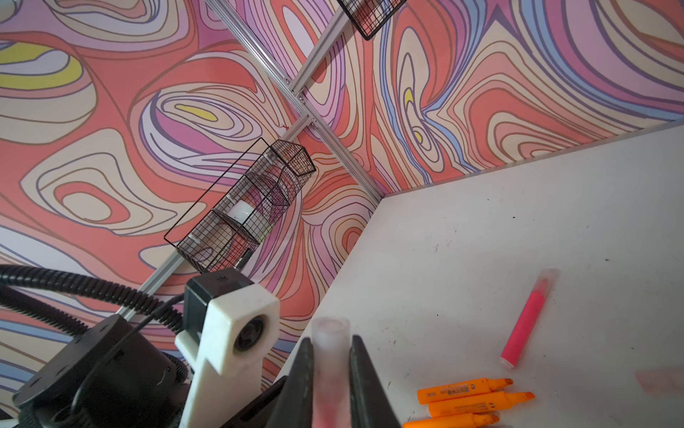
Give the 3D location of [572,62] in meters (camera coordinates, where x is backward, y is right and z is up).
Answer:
(-0.385, 0.394, 0.226)

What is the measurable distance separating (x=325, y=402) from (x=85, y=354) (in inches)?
6.83

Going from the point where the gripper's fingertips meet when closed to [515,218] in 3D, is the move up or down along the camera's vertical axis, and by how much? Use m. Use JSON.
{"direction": "up", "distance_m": 0.042}

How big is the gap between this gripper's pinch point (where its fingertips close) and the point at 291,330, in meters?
0.686

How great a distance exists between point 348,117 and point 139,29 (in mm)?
581

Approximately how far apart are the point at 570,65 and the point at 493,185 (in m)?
0.213

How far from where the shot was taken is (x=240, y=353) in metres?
0.119

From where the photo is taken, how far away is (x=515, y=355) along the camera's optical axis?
0.288m

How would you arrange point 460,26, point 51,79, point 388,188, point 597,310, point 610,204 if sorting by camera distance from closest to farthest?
1. point 597,310
2. point 610,204
3. point 460,26
4. point 51,79
5. point 388,188

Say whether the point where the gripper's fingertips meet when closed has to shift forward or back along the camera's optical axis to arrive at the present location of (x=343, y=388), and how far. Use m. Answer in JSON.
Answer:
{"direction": "back", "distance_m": 0.027}

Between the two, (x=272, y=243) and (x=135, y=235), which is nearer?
(x=135, y=235)

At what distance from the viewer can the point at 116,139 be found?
0.562 metres

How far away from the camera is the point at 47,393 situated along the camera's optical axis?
134mm

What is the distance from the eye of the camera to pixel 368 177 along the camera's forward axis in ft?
2.881

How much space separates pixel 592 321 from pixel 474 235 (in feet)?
0.679

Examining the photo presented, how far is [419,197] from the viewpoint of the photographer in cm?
69.0

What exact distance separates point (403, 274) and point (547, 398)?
294 mm

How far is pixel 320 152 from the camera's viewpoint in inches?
32.57

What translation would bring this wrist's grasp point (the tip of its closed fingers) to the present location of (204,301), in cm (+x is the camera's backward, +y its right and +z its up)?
(-2.6, -6.1, 0.9)

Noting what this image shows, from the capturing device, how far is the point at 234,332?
4.32 inches

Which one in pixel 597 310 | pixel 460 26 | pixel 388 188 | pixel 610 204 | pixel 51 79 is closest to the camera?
pixel 597 310

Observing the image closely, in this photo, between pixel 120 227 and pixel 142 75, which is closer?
pixel 120 227

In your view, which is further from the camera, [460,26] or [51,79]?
[51,79]

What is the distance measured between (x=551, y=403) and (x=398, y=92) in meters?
0.585

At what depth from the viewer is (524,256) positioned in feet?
1.200

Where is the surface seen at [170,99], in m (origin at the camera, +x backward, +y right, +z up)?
(-0.624, -0.410, 0.279)

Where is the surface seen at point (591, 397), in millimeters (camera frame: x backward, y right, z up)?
(-232, 257, -167)
